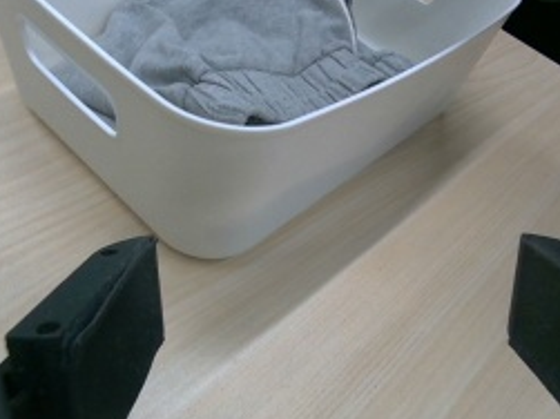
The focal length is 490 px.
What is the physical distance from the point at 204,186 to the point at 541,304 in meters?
0.14

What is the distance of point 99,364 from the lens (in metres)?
0.07

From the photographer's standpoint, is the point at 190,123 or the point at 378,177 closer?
the point at 190,123

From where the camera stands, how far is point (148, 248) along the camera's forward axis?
0.09m

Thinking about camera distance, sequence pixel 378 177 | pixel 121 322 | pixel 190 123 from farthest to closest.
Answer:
pixel 378 177
pixel 190 123
pixel 121 322

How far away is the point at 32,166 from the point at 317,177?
15.0 cm

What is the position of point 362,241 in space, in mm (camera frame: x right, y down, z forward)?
(47, 18, 271)

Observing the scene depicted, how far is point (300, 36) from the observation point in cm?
32.7

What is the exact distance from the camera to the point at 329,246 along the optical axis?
26.4 cm

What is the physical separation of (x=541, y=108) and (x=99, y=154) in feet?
1.19

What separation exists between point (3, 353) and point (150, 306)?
0.14 m

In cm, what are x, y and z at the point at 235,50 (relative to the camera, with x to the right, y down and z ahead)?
(-2.5, -8.9, 27.7)

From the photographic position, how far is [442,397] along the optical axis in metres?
0.22

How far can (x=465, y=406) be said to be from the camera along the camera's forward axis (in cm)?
21.9

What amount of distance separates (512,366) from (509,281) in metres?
0.06

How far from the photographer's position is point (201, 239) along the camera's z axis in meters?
0.22

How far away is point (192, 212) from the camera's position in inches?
8.21

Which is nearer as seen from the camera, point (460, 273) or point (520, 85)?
point (460, 273)

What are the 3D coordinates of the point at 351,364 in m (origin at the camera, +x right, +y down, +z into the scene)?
(0.033, 0.072, 0.221)

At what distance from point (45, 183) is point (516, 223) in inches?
11.05

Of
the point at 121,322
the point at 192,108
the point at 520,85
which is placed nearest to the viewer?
the point at 121,322

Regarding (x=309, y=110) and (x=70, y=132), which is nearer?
(x=70, y=132)

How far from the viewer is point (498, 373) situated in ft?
0.77
